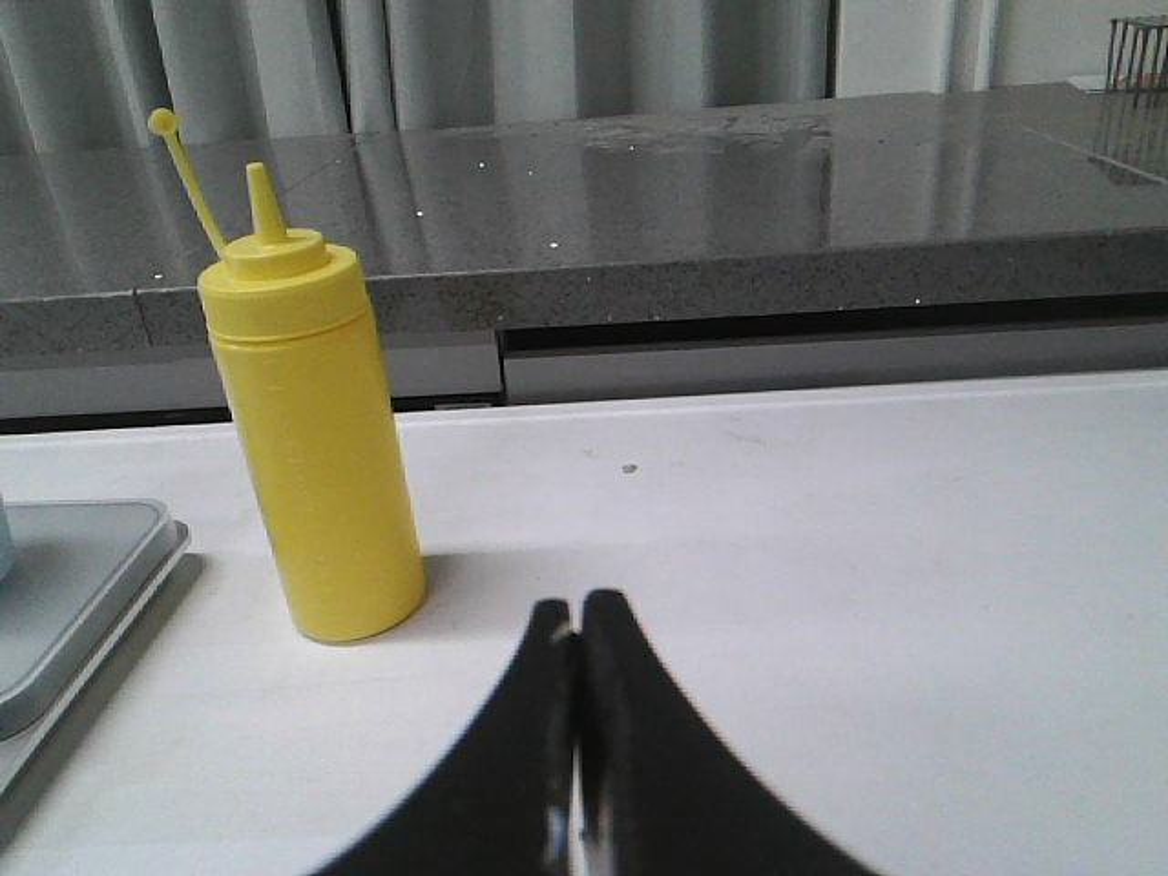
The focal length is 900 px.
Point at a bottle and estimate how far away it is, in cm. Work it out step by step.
Pixel: (285, 300)
Opposite edges: (223, 383), (378, 341)
Size in pixels = √((378 - 223)² + (383 - 341)²) = 161 px
Physical size ≈ 6.0 cm
Depth = focal length · physical size / size in pixels = 900 · 6.0 / 161 = 33.5 cm
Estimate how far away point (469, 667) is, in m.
0.38
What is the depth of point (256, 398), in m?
0.34
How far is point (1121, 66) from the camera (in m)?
1.03
